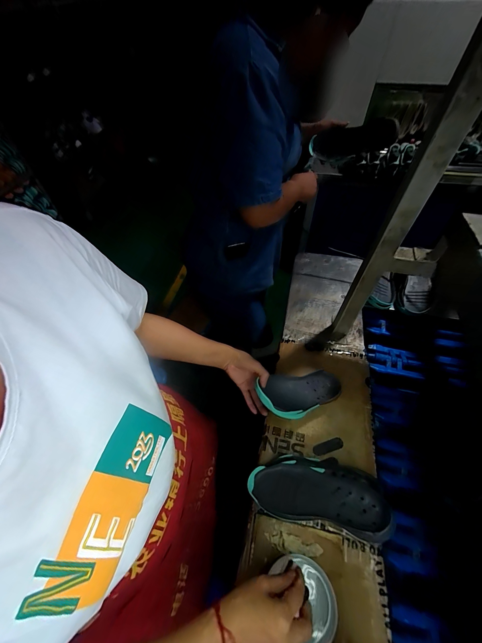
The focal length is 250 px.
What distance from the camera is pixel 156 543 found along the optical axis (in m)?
0.355

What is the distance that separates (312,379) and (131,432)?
0.481 meters

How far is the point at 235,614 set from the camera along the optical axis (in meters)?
0.302

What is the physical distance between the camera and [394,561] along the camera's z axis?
48.6cm

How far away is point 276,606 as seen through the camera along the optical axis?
308 millimetres

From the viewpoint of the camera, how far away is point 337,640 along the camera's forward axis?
1.331ft

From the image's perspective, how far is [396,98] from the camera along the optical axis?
133.2 cm

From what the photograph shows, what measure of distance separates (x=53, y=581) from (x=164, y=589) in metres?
0.382

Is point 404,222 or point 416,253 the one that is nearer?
point 404,222

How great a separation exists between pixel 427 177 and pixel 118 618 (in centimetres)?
75.3

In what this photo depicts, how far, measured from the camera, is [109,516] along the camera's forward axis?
20.3 cm

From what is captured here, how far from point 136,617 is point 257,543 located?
21.3 cm

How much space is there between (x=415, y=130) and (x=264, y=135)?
1.429 meters

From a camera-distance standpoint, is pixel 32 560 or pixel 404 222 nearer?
pixel 32 560

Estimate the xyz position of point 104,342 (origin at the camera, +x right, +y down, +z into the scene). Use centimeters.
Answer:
(-12.2, 1.9, 22.4)

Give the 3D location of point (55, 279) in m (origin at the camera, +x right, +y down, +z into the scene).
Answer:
(-0.145, -0.033, 0.197)

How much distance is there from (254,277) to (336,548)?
0.681 metres

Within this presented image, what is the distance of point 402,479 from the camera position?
570 millimetres

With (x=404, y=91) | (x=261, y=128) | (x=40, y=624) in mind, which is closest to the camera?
(x=40, y=624)

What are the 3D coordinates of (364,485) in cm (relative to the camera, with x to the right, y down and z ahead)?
(23.5, 31.2, 47.6)

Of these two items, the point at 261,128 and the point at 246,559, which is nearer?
the point at 246,559

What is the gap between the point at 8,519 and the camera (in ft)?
0.505

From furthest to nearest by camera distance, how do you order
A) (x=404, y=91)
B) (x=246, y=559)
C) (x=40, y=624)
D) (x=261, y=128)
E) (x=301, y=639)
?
(x=404, y=91) → (x=261, y=128) → (x=246, y=559) → (x=301, y=639) → (x=40, y=624)
